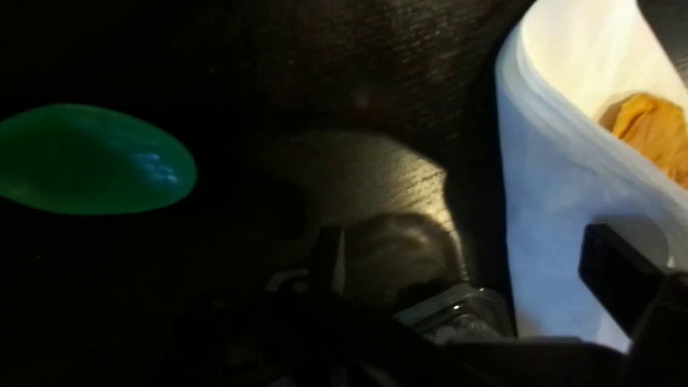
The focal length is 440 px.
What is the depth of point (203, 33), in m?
0.132
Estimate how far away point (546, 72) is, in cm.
17.6
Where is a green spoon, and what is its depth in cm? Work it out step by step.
Position in the image: (85, 161)
Edge pixels: (93, 107), (93, 214)
Size in pixels = 214 − 107 = 107 px
Actual size ≈ 3.1 cm
Distance from the camera = focal length × actual size / size in pixels = 440 × 3.1 / 107 = 12.7 cm
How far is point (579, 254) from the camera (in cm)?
17.7
